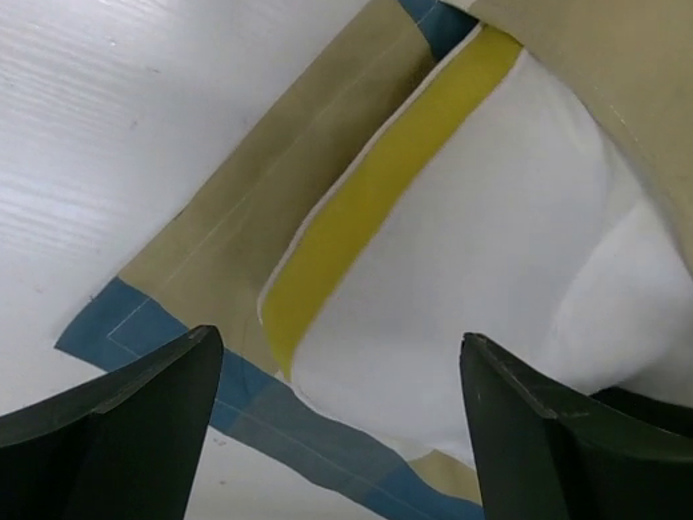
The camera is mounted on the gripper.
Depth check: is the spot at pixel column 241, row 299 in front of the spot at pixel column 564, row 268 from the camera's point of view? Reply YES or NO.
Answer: NO
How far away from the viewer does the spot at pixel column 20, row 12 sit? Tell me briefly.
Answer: Somewhere near 22.0cm.
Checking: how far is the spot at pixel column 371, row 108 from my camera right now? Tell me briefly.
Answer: Somewhere near 26.9cm.
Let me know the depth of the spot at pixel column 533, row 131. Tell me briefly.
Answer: Looks like 21.2cm.
